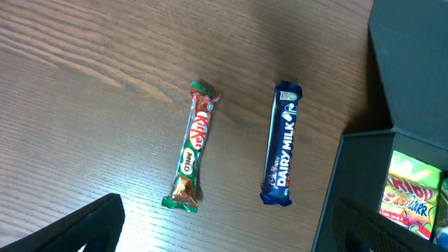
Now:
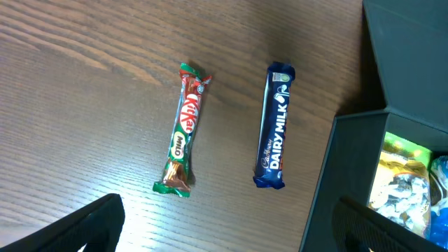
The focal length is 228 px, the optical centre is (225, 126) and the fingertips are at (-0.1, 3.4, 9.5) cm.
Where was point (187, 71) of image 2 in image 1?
[198, 89]
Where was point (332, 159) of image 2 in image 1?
[339, 178]
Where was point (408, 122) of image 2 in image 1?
[415, 142]
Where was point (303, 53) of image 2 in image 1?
[310, 72]
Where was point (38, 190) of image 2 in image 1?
[51, 202]
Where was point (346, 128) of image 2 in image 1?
[353, 146]
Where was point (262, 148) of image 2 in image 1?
[270, 165]
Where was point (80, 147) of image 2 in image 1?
[93, 161]
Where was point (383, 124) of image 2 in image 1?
[391, 143]
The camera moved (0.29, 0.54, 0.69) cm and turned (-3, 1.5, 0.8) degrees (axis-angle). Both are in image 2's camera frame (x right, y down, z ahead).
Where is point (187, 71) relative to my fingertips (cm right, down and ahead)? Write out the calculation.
Match in image 1: (198, 89)
Lens distortion: small
With the camera's turn undone = (198, 89) rotated by (3, -1.5, -0.8) degrees = (191, 77)
Shift in y = 77 - 71 = 6 px, too small to triangulate
Depth by eye: about 24.5 cm
Right of the camera = (x - centre x) * depth / focal length = (187 - 225) * 24.5 / 228 = -4.1 cm
Down from the camera = (y - centre y) * depth / focal length = (71 - 126) * 24.5 / 228 = -5.9 cm
Offset = (right, down, depth) - fingertips = (-4.1, -5.9, 24.5) - (-0.1, 3.4, 9.5) = (-4.0, -9.3, 15.0) cm
Between the fingers? no
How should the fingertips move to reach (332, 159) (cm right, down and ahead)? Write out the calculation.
Match in image 1: (339, 178)
Lens distortion: small
With the camera's turn undone = (339, 178) rotated by (3, -1.5, -0.8) degrees = (331, 163)
Shift in y = 163 - 159 = 4 px, too small to triangulate
Depth by eye: about 27.3 cm
Right of the camera = (x - centre x) * depth / focal length = (332 - 225) * 27.3 / 228 = 12.8 cm
Down from the camera = (y - centre y) * depth / focal length = (159 - 126) * 27.3 / 228 = 4.0 cm
Offset = (right, down, depth) - fingertips = (12.8, 4.0, 27.3) - (-0.1, 3.4, 9.5) = (12.9, 0.6, 17.8) cm
Between the fingers? no
